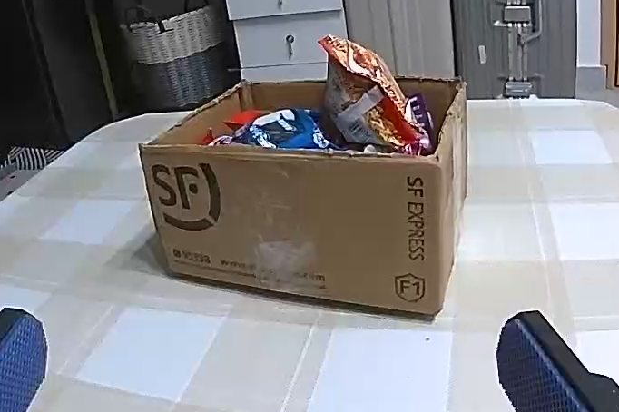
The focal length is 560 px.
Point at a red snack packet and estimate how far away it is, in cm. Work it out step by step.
Location: (364, 96)
Edge pixels: (330, 118), (395, 80)
Size in the image = sqrt((395 - 330)^2 + (118 - 80)^2) = 75 px
Actual size ≈ 5.3 cm
Depth = focal length * actual size / size in the image = 560 * 5.3 / 75 = 39.6 cm
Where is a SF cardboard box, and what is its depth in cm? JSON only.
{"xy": [348, 228], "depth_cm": 33.2}
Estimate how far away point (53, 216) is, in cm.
56.1
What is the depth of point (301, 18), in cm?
170.6
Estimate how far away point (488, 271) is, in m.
0.368
